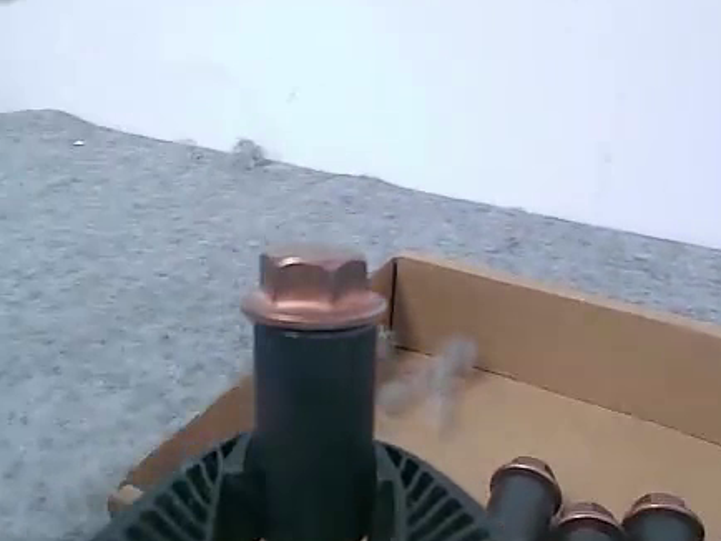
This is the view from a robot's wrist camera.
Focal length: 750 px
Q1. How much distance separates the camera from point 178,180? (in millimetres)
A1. 507 millimetres.

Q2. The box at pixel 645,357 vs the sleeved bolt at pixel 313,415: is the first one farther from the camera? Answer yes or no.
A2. Yes.

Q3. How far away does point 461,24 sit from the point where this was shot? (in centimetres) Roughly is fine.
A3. 45 centimetres.

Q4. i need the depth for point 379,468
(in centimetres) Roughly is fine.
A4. 11 centimetres.

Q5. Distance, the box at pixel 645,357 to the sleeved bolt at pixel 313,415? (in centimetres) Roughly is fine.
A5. 20 centimetres.

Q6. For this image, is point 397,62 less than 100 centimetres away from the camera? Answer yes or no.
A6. Yes.

